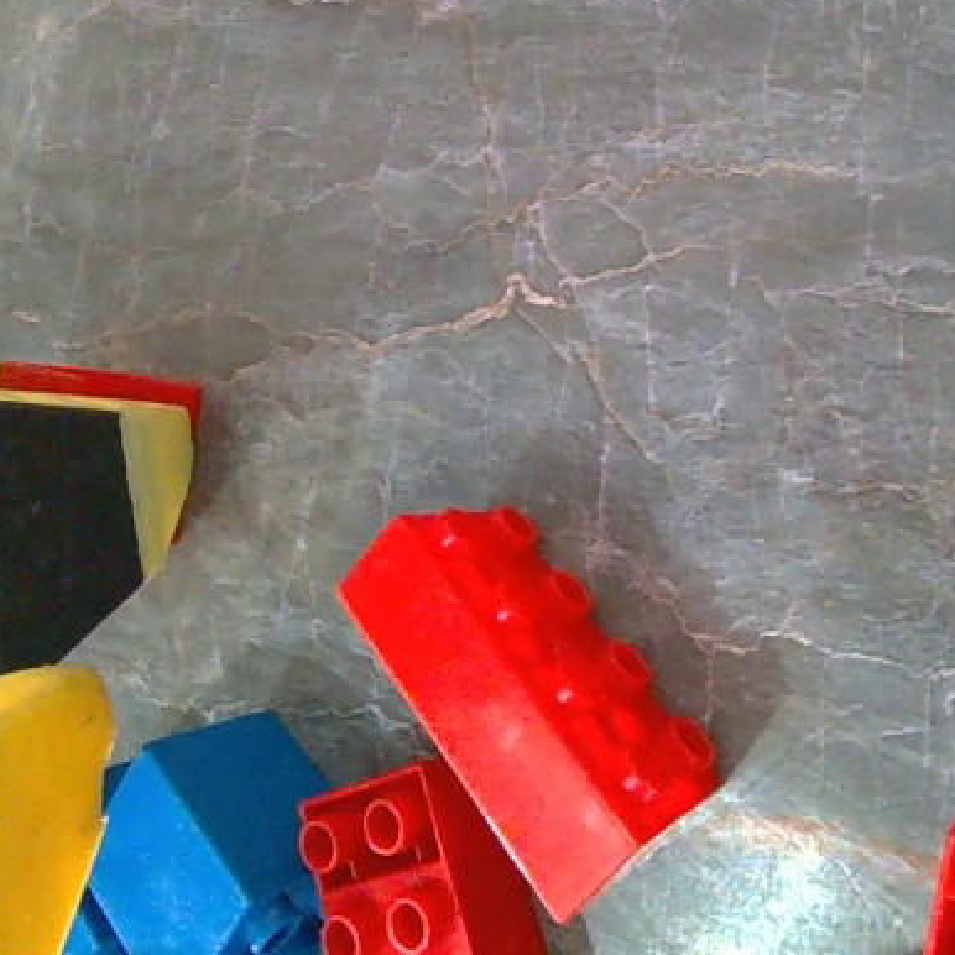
Operator: Judging by the image, how wide do you think the red lego seen at column 545, row 713 is (mm)?
Robot: 34 mm
Operator: How long is the red lego seen at column 545, row 713 physically (mm)?
Robot: 63 mm
Operator: Find the distance between the red lego seen at column 545, row 713 and the camera. In mm, please.
Robot: 143 mm
